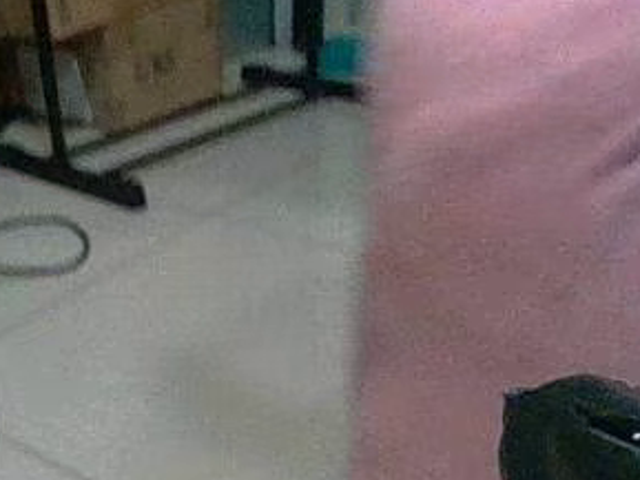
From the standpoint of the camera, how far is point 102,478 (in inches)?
31.86

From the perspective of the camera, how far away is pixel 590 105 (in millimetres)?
276

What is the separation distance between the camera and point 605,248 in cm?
27.4

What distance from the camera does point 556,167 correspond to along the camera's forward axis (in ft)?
0.922

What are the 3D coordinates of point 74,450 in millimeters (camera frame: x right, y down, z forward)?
(-235, 202, 842)

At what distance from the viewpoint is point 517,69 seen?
29.2 cm

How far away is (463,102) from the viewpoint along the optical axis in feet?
0.986

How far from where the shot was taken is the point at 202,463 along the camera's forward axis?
2.739 ft

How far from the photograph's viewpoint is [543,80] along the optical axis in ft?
0.934

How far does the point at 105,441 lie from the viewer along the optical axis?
857 millimetres
